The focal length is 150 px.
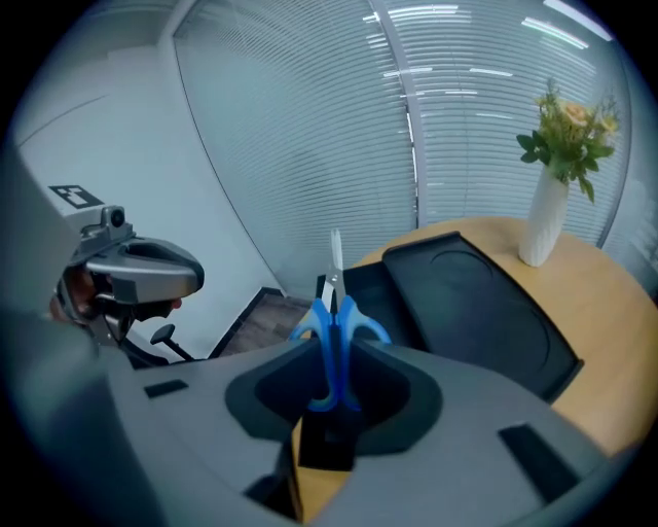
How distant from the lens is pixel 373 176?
547mm

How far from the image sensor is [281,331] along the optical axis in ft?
3.950

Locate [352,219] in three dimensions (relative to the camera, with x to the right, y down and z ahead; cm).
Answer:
(9.6, -19.6, 70.4)

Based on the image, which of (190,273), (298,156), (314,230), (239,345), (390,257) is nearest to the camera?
(190,273)

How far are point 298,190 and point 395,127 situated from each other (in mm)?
477

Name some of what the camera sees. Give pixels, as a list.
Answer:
- scissors [333, 328]

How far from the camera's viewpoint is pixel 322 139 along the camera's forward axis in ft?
1.650

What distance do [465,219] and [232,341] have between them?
1.800 metres

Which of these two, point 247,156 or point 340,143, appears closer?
point 340,143

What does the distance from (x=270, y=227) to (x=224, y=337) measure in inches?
43.50

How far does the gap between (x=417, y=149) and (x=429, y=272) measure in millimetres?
467

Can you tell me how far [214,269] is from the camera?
3.167ft

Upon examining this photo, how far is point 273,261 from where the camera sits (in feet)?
3.700

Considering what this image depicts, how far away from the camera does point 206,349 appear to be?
1.019 metres

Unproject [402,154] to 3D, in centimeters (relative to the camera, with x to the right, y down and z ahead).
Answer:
(25.0, -37.7, 45.5)

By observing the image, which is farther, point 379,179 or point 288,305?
point 288,305

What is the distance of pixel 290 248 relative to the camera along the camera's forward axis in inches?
38.18

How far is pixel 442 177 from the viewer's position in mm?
438
